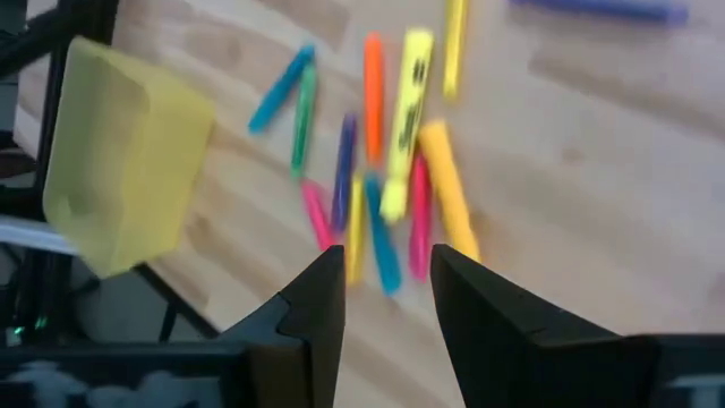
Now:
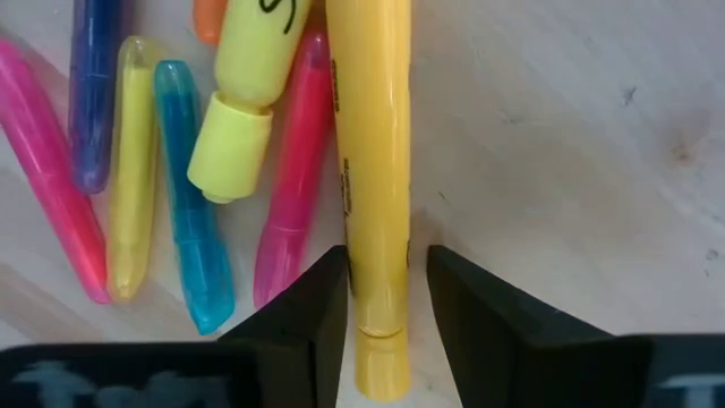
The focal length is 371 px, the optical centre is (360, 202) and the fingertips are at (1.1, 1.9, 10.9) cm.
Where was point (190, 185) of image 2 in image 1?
[379, 217]
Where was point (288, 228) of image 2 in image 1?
[421, 233]
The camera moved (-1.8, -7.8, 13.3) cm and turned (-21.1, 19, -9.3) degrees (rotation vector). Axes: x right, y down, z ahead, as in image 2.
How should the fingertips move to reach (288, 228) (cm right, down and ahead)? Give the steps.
Match in image 1: (421, 233)
Lens distortion: small
Corrected for the turn = (421, 233) rotated by (21.1, -19, 9.3) degrees = (301, 92)
Disparity in y = 92 − 228 = -136 px
Pixels from centre = 92 − 202 = -110 px
Depth = (focal length × move down − pixels from centre × move ahead) / disparity = (371 × (-7.8) − (-110) × 13.3) / (-136) = (-2893.8 − (-1463)) / (-136) = -1430.8 / (-136) = 10.5 cm
Right of the camera = (x − centre x) × depth / focal length = (288 − 360) × 10.5 / 371 = -2.0 cm
Down from the camera = (y − centre y) × depth / focal length = (228 − 202) × 10.5 / 371 = 0.7 cm
From the fingertips = (right, down, depth) − fingertips = (-2.0, 0.7, 10.5) − (1.1, 1.9, 10.9) = (-3.1, -1.2, -0.4) cm
If I closed now, would that point be between the fingertips? maybe
